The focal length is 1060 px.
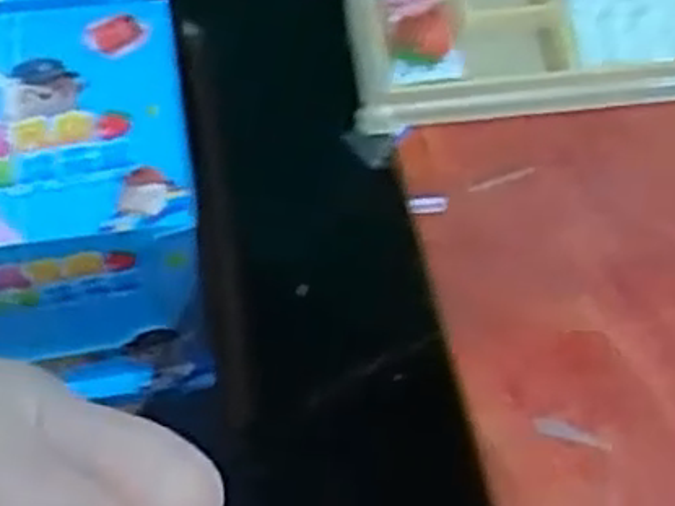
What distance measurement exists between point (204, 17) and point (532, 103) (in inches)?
39.22

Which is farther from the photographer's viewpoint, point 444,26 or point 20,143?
point 20,143

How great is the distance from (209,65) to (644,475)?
41.68 inches

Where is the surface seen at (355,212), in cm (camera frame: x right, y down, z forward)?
(1.9, -4.2, 110.2)

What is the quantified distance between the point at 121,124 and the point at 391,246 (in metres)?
0.559

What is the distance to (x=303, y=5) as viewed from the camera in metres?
1.312

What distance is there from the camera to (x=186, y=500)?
0.170 m

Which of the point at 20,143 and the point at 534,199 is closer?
the point at 534,199

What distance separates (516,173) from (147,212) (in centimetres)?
22.1

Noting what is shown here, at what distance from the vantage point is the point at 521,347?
328 millimetres

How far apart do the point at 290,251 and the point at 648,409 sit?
80.9cm

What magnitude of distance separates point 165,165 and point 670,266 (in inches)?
10.98

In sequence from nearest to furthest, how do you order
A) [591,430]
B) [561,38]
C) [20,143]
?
[591,430], [561,38], [20,143]

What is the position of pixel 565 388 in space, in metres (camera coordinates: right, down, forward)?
(0.070, 0.041, 0.321)

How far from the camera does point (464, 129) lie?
37.5 centimetres

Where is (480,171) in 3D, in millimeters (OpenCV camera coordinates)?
(50, -28, 366)

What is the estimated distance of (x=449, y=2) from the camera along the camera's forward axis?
15.30 inches

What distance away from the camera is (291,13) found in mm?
1310

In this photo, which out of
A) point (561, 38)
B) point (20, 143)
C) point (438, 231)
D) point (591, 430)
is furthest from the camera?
point (20, 143)

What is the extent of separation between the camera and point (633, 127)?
1.235 ft

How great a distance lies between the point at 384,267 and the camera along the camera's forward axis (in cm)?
108.3

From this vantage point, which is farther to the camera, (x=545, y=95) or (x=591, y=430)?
(x=545, y=95)

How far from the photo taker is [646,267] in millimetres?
339
